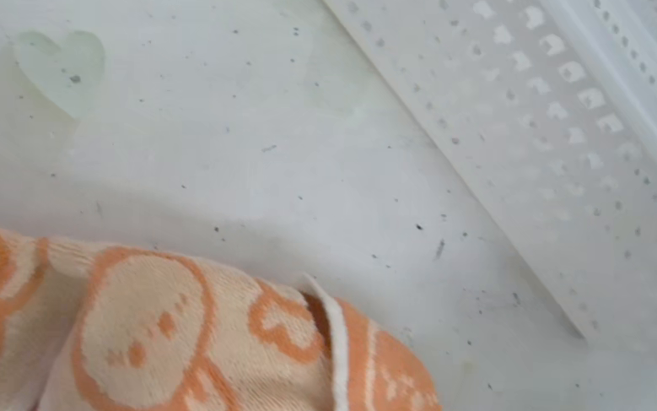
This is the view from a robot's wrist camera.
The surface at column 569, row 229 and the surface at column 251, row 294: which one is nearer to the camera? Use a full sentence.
The nearer to the camera, of the surface at column 569, row 229 and the surface at column 251, row 294, is the surface at column 251, row 294.
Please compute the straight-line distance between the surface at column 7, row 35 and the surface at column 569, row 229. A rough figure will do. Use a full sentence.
The straight-line distance between the surface at column 7, row 35 and the surface at column 569, row 229 is 0.23 m.
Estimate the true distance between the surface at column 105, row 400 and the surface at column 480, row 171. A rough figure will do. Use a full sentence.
The 3D distance between the surface at column 105, row 400 and the surface at column 480, row 171 comes to 0.19 m.
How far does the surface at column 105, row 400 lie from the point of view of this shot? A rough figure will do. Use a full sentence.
The camera's distance to the surface at column 105, row 400 comes out to 0.14 m.
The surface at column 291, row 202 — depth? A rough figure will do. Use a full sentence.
The estimated depth of the surface at column 291, row 202 from the camera is 0.24 m.
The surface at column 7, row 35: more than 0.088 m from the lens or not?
Yes
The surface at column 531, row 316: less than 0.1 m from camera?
No
